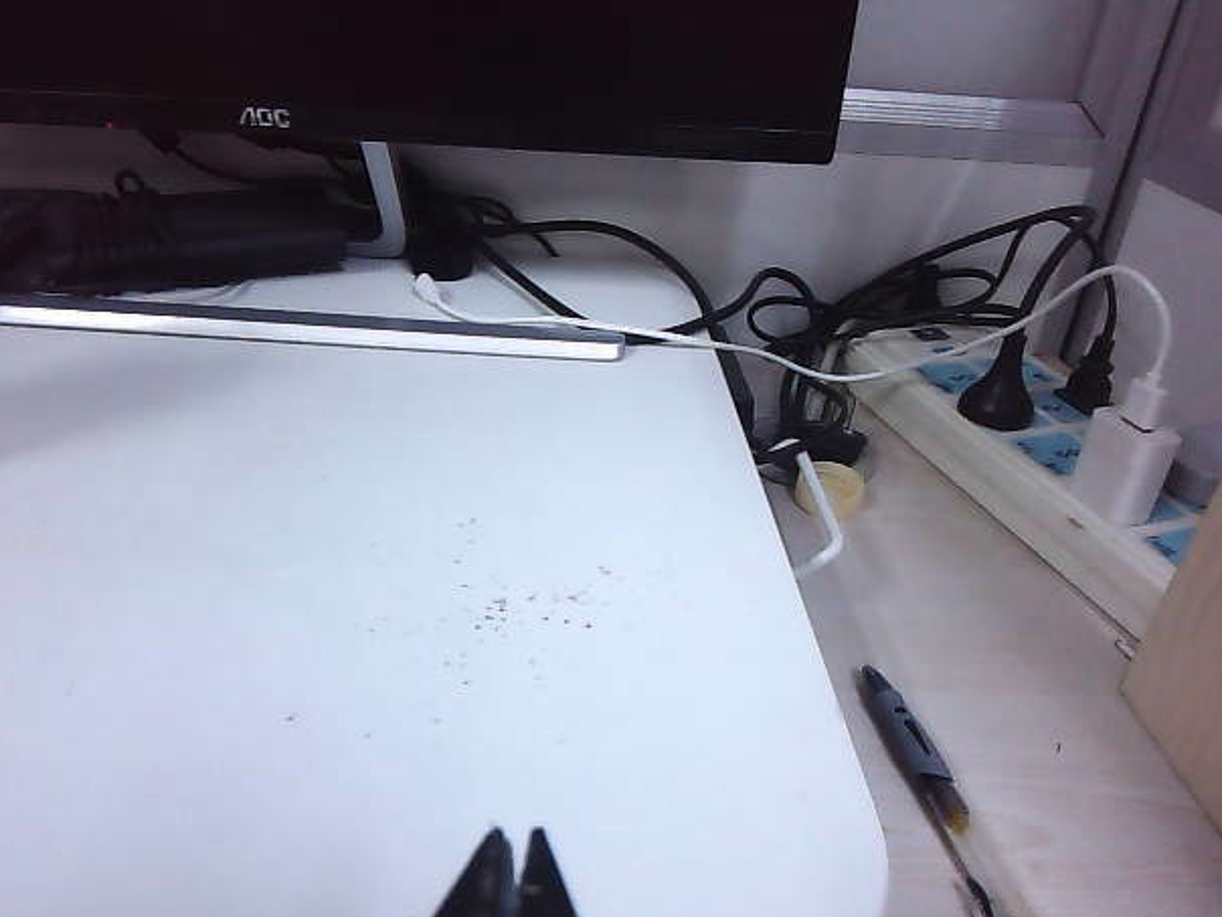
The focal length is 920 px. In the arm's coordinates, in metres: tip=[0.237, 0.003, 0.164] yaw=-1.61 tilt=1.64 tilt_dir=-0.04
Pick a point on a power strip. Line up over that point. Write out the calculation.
Power strip: pixel (1053, 434)
Spot straight below the gripper: below the picture
Gap right in the picture ~ 0.226 m
Gap up in the picture ~ 0.349 m
Picture right, in the arm's axes = (cos(yaw), sin(yaw)) = (cos(-1.61), sin(-1.61)) = (-0.039, -0.999)
Picture up, in the arm's axes = (-sin(yaw), cos(yaw)) = (0.999, -0.039)
Move = gap right * picture right + gap up * picture up = 0.226 * (-0.039, -0.999) + 0.349 * (0.999, -0.039) = (0.340, -0.239) m
Target = tip + move = (0.237, 0.003) + (0.340, -0.239) = (0.577, -0.236) m
Length of the move = sqrt(0.340**2 + (-0.239)**2) = 0.416 m
Lined up before the move (within 0.02 m)? 0.416 >= 0.02, so no
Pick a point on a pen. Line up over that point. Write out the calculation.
Pen: pixel (915, 745)
Spot straight below the gripper: below the picture
Gap right in the picture ~ 0.116 m
Gap up in the picture ~ 0.166 m
Picture right, in the arm's axes = (cos(yaw), sin(yaw)) = (cos(-1.61), sin(-1.61)) = (-0.039, -0.999)
Picture up, in the arm's axes = (-sin(yaw), cos(yaw)) = (0.999, -0.039)
Move = gap right * picture right + gap up * picture up = 0.116 * (-0.039, -0.999) + 0.166 * (0.999, -0.039) = (0.161, -0.122) m
Target = tip + move = (0.237, 0.003) + (0.161, -0.122) = (0.398, -0.119) m
Length of the move = sqrt(0.161**2 + (-0.122)**2) = 0.202 m
Lined up before the move (within 0.02 m)? 0.202 >= 0.02, so no
